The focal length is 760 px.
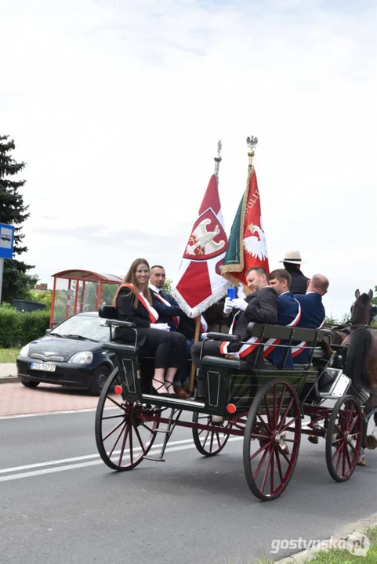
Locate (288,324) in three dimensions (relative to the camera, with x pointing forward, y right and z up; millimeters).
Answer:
(7133, 936, -398)

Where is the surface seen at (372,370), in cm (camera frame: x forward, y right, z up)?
(862, 208, -100)

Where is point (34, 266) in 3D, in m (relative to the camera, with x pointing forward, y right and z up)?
(45.00, -9.09, 0.90)

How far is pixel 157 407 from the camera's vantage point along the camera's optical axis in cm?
743

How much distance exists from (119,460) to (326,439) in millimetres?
1952

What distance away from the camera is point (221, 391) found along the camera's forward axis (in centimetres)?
635

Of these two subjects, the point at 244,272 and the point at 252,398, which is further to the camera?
the point at 244,272

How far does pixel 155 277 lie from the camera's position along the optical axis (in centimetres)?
785

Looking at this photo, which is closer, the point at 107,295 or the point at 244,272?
the point at 244,272

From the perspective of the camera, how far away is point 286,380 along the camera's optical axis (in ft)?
22.1

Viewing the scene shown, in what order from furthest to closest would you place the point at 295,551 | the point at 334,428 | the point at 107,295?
1. the point at 107,295
2. the point at 334,428
3. the point at 295,551

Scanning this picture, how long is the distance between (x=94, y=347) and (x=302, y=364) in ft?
25.6

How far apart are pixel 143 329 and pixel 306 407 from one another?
1972 mm

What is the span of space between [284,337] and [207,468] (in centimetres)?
194

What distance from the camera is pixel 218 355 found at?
6820mm

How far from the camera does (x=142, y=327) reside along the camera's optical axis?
23.3 ft

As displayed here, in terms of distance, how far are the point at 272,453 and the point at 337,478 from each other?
4.11 ft

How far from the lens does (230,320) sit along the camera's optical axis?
26.4 feet

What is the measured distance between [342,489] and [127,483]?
207 centimetres

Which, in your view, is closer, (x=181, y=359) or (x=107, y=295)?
(x=181, y=359)

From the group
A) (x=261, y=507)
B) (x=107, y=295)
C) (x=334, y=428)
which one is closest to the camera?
(x=261, y=507)

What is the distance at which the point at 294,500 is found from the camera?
21.8ft

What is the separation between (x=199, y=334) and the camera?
313 inches
